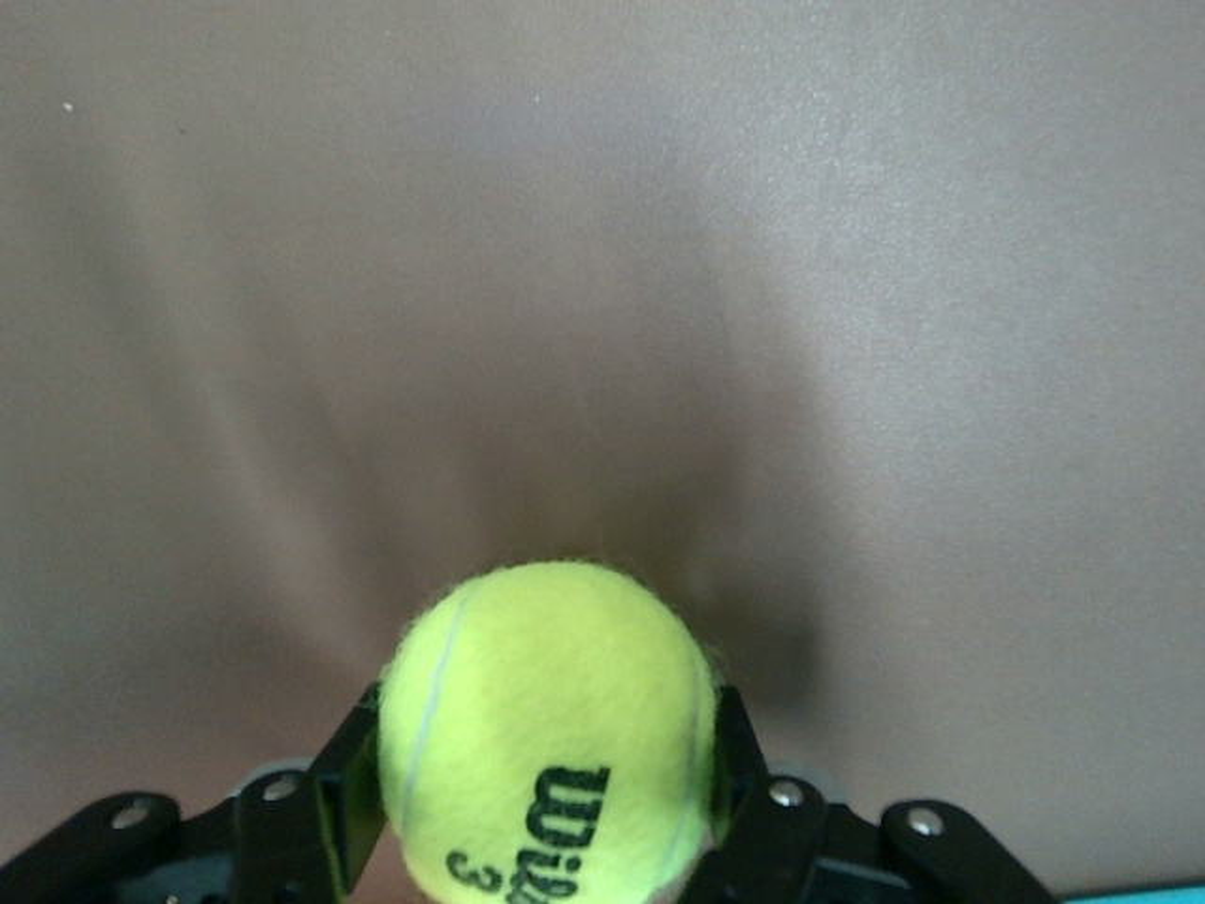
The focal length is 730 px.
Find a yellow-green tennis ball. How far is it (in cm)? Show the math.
Pixel: (550, 695)
Endpoints: (381, 732), (712, 732)
Apparent size = 712 - 381 = 331 px
Actual size ~ 6.0 cm
Depth = focal length * actual size / apparent size = 730 * 6.0 / 331 = 13.2 cm
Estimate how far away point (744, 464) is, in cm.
15.7
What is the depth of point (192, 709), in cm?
19.0
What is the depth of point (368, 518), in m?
0.172
